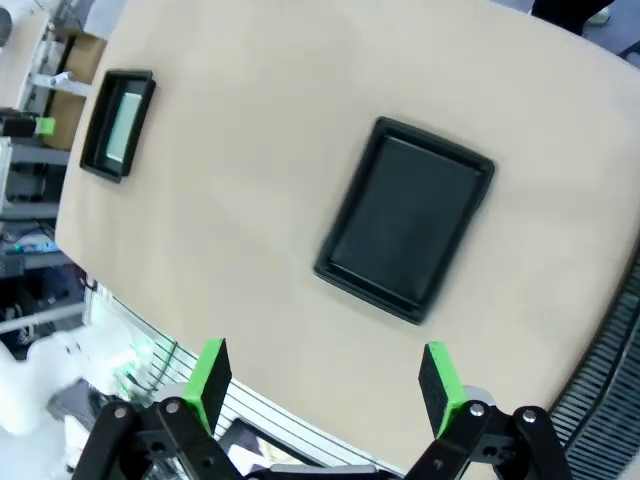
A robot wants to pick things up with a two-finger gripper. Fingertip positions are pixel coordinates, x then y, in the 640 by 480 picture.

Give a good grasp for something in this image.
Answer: [[343, 191], [368, 202]]

